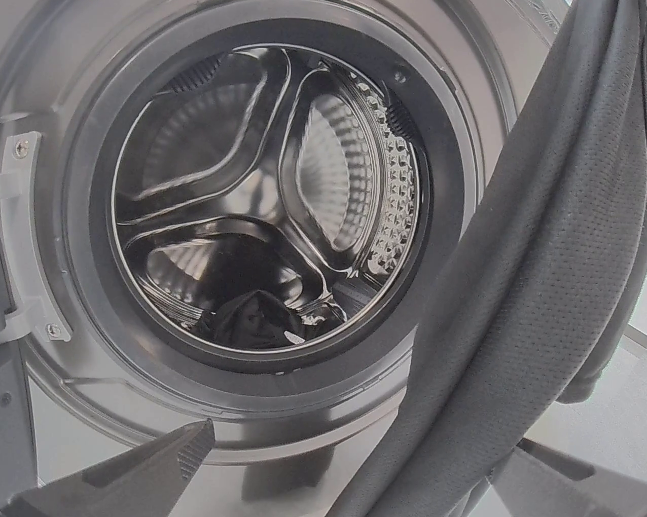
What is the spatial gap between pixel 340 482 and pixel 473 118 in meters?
0.475

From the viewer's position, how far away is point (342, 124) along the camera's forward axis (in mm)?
459

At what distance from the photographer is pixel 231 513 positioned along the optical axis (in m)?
0.247

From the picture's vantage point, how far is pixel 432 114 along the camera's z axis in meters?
0.188

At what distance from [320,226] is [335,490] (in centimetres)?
45.4

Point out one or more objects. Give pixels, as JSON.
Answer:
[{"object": "garment", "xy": [494, 308]}]

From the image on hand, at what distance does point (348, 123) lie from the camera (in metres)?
0.459

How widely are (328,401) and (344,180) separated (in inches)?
15.39

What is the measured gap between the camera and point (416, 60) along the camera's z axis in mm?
153

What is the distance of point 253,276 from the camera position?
479 mm

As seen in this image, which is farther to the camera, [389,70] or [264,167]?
[264,167]

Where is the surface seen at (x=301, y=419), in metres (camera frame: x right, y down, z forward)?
(-0.023, 0.163, 0.238)

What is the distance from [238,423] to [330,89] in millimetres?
505

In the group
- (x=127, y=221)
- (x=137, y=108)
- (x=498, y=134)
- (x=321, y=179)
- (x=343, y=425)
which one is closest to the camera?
(x=137, y=108)

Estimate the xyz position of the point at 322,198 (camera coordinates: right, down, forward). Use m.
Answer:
(-0.002, -0.111, 0.486)

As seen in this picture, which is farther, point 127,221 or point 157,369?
point 127,221

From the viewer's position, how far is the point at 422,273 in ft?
0.880

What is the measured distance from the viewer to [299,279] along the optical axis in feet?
1.695
